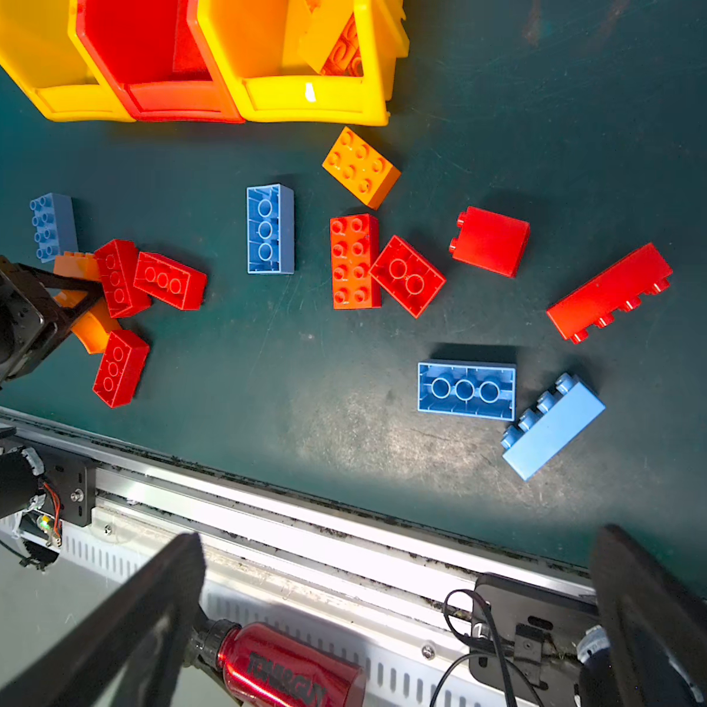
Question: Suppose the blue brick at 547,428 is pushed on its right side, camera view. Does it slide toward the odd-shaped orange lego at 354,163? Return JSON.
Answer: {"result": "yes"}

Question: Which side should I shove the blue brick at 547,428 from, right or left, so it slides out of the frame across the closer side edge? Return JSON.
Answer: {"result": "left"}

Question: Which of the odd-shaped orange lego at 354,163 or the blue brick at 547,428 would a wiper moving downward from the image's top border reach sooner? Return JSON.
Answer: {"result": "the odd-shaped orange lego"}

